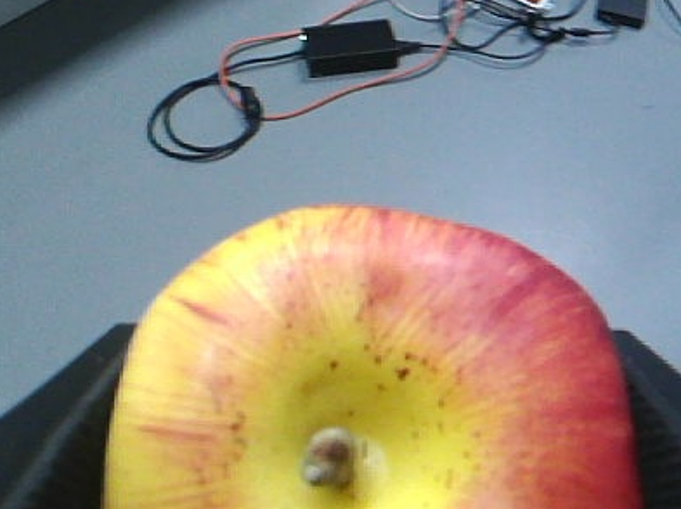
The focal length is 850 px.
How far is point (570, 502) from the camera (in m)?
0.085
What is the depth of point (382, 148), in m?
1.515
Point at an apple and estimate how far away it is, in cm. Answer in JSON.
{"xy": [371, 419], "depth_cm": 9.2}
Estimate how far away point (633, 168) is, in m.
1.539
